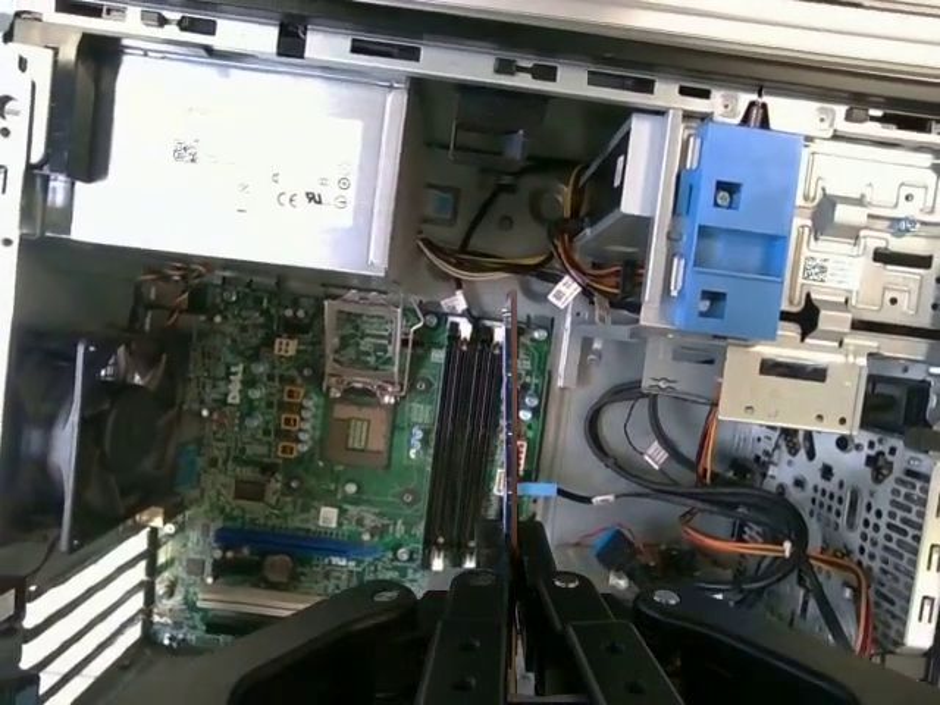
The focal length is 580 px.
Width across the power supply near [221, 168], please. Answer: For the power supply near [221, 168], the width is 7.5 centimeters.
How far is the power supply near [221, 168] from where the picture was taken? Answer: Seen from the camera, the power supply near [221, 168] lies at a depth of 23.3 centimeters.
